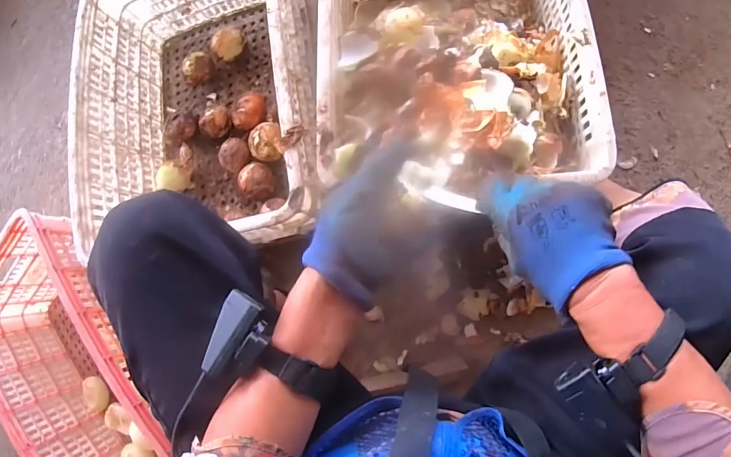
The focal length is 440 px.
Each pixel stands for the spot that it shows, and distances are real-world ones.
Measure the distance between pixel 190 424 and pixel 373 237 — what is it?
0.230 meters

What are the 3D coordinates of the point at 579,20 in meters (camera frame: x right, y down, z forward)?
(0.260, -0.267, 0.461)

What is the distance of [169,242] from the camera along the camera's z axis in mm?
341

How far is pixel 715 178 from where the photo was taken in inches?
25.81

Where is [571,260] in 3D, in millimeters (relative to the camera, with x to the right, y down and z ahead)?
(152, 23, 301)

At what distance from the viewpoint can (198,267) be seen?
35.9 cm

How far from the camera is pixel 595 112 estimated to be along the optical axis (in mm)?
458

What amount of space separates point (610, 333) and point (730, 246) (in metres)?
0.158

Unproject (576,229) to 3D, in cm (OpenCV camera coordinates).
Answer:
(15.6, 0.0, 30.1)

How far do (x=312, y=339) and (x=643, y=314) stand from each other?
24.8cm

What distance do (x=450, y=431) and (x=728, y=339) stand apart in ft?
0.829

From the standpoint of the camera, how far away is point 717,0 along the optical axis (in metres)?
0.644

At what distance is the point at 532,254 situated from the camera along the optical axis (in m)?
0.311

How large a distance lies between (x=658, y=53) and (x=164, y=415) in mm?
979

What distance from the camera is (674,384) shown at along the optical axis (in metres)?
0.239

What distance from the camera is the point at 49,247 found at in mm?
546

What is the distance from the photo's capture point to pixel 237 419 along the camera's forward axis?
314mm

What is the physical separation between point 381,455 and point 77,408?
760 mm
